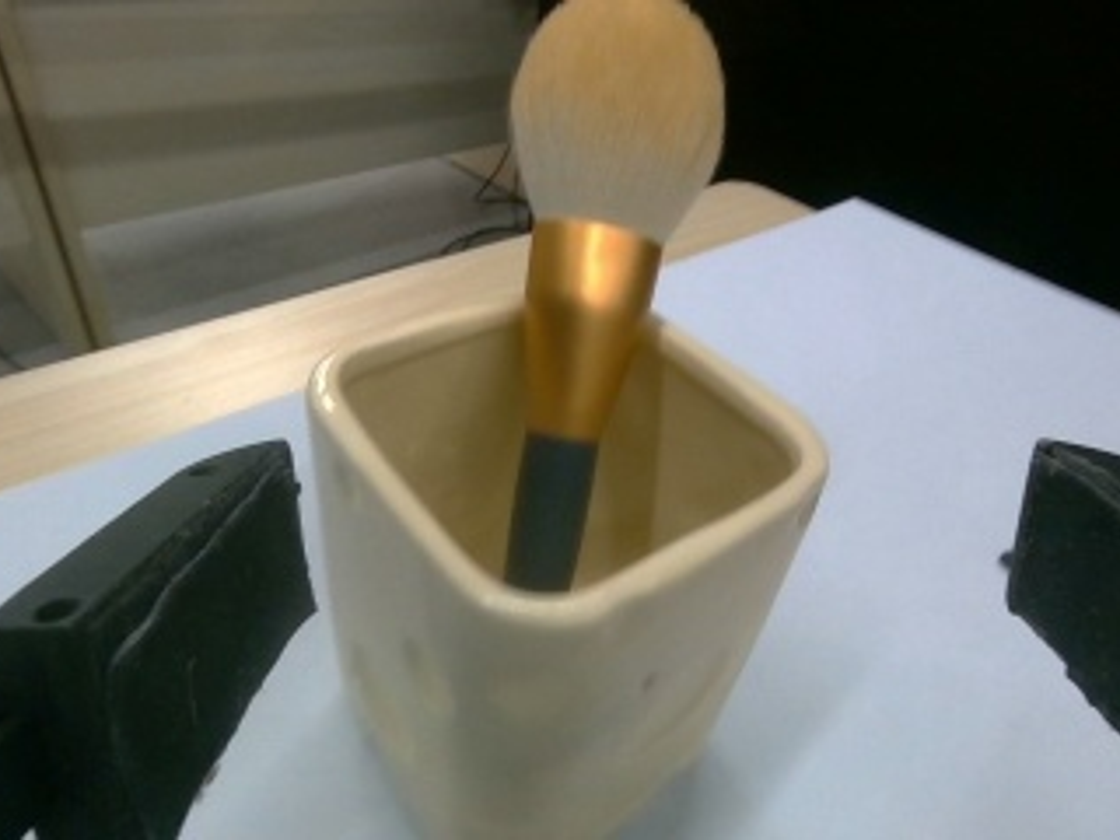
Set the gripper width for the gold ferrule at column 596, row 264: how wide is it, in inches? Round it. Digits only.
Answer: 1
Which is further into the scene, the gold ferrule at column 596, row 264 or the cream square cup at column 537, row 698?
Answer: gold ferrule
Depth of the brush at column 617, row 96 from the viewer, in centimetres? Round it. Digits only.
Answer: 15
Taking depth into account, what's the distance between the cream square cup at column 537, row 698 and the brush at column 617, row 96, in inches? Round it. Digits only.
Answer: 4
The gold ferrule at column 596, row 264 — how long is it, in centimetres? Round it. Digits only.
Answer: 4
